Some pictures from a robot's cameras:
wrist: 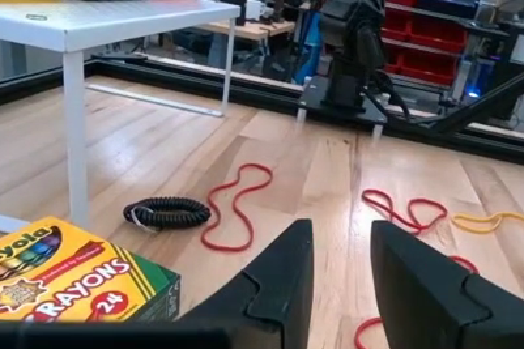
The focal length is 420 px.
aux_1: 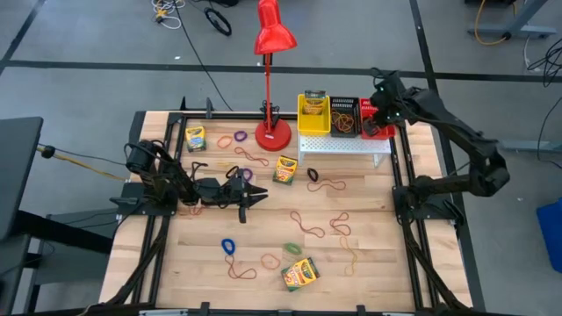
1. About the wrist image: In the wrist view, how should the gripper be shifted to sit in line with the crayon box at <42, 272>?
Go 140 mm to the left and 64 mm down.
